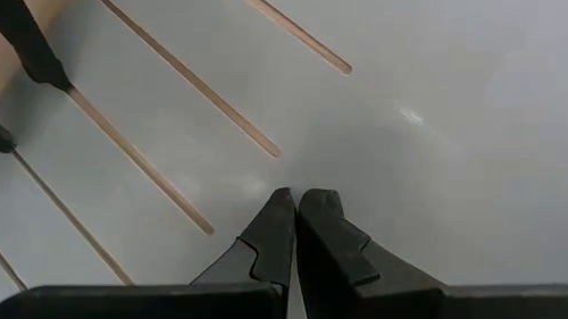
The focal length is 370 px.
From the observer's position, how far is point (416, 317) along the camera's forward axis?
0.040 metres

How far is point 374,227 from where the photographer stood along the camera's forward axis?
124mm

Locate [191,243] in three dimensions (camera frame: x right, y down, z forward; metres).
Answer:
(-0.035, 0.031, 0.135)

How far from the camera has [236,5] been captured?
0.469 feet

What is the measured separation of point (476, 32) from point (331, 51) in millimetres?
49

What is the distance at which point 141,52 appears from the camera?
14.8 centimetres

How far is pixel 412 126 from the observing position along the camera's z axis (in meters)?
0.127

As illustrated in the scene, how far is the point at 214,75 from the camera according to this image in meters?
0.141

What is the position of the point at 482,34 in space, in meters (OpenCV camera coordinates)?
(0.066, -0.042, 0.125)

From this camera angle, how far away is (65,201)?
14.7 centimetres

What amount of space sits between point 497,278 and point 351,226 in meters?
0.066

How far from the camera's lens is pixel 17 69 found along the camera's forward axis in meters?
0.151

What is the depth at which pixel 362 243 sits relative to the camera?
0.241 ft

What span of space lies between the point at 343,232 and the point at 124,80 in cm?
11.5

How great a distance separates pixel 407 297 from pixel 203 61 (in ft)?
0.403

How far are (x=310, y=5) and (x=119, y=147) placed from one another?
0.094 metres

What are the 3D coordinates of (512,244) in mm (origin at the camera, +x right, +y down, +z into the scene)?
(71, 26, 118)

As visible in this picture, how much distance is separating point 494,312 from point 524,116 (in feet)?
0.350
